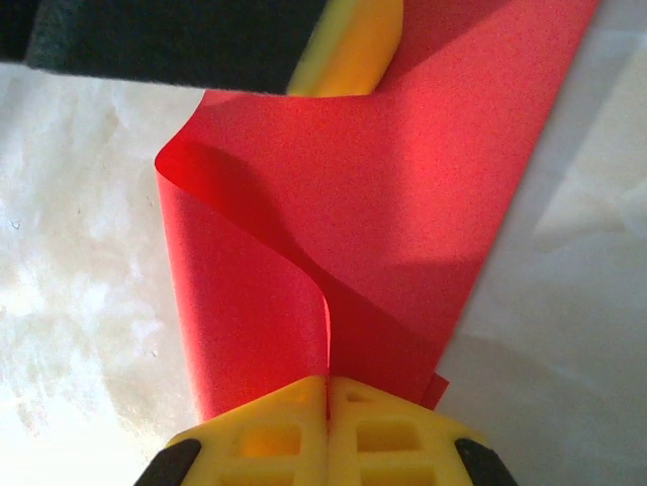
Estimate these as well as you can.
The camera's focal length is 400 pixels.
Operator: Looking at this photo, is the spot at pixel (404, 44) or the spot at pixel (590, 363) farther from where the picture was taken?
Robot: the spot at pixel (404, 44)
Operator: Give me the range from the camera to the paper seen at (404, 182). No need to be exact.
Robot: 91 millimetres
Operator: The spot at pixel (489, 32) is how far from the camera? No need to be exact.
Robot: 84 millimetres
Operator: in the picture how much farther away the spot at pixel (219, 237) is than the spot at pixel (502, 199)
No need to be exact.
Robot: 34 millimetres
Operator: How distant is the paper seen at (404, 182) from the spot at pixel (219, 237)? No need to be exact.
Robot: 55 millimetres
